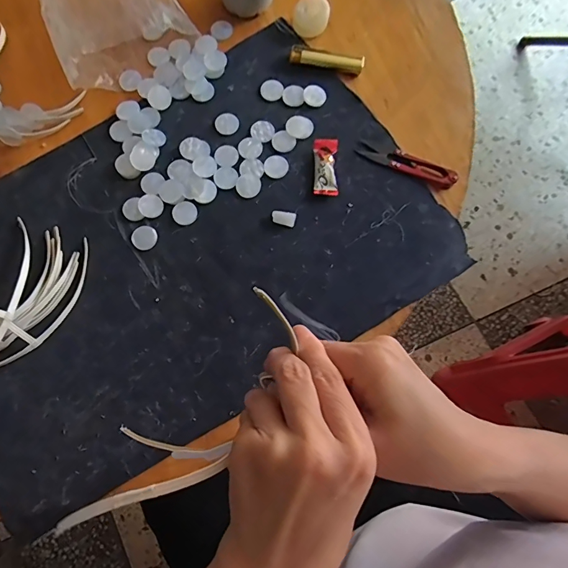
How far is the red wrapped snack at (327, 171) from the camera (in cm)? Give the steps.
Edge pixels: (326, 138), (326, 196)
Actual size ≈ 6.0 cm
Size in pixels = 196 - 138 = 58 px
Focal length ≈ 400 px
Depth = focal length × actual size / size in pixels = 400 × 6.0 / 58 = 41.4 cm
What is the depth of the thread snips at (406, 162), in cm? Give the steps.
Edge pixels: (360, 143), (457, 180)
Actual size ≈ 10.9 cm
Size in pixels = √((457 - 360)² + (180 - 143)²) = 104 px
Depth = focal length × actual size / size in pixels = 400 × 10.9 / 104 = 41.9 cm
